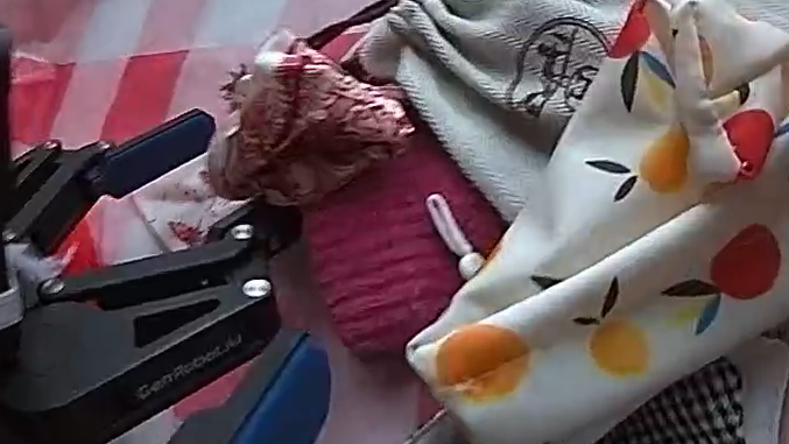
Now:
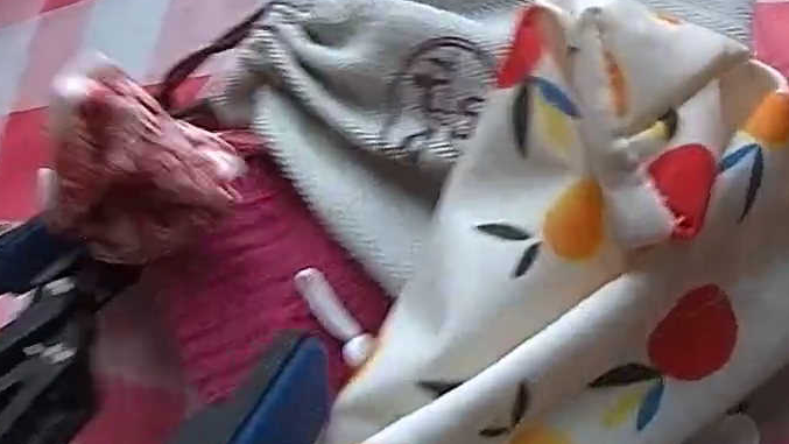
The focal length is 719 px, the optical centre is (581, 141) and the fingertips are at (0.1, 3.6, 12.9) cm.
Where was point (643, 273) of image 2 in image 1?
[714, 205]
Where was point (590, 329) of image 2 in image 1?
[669, 245]
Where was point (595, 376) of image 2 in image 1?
[668, 285]
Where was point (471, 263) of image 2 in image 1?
[580, 188]
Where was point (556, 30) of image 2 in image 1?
[661, 17]
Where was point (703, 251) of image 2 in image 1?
[760, 197]
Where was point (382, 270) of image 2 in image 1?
[501, 199]
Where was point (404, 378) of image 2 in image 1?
[521, 272]
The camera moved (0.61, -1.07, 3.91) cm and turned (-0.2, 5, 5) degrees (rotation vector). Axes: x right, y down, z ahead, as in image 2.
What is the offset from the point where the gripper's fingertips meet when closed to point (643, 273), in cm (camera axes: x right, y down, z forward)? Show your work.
Same point in image 1: (714, 205)
Lens distortion: small
Without the rotation = (714, 205) rotated by (0.2, -5, -5) degrees = (655, 193)
Parallax in y = 193 - 273 = -80 px
Pixels from centre = 193 - 141 = 52 px
Depth = (focal length × move down - pixels from centre × move ahead) / parallax = (719 × (-1.07) - 52 × 3.91) / (-80) = (-769.33 - 203.32) / (-80) = -972.65 / (-80) = 12.2 cm
Right of the camera = (x - centre x) × depth / focal length = (643 - 581) × 12.2 / 719 = 1.1 cm
Down from the camera = (y - centre y) × depth / focal length = (273 - 141) × 12.2 / 719 = 2.2 cm
From the fingertips = (right, down, depth) - fingertips = (1.1, 2.2, 12.2) - (0.1, 3.6, 12.9) = (1.0, -1.4, -0.7) cm
Between the fingers? maybe
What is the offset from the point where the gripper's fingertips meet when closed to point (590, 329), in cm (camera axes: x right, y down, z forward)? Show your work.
Same point in image 1: (669, 245)
Lens distortion: small
Without the rotation = (669, 245) rotated by (0.2, -5, -5) degrees = (614, 236)
Parallax in y = 236 - 329 = -93 px
Pixels from centre = 236 - 141 = 95 px
Depth = (focal length × move down - pixels from centre × move ahead) / parallax = (719 × (-1.07) - 95 × 3.91) / (-93) = (-769.33 - 371.45) / (-93) = -1140.78 / (-93) = 12.3 cm
Right of the camera = (x - centre x) × depth / focal length = (590 - 581) × 12.3 / 719 = 0.2 cm
Down from the camera = (y - centre y) × depth / focal length = (329 - 141) × 12.3 / 719 = 3.2 cm
From the fingertips = (right, down, depth) - fingertips = (0.2, 3.2, 12.3) - (0.1, 3.6, 12.9) = (0.1, -0.4, -0.6) cm
Between the fingers? yes
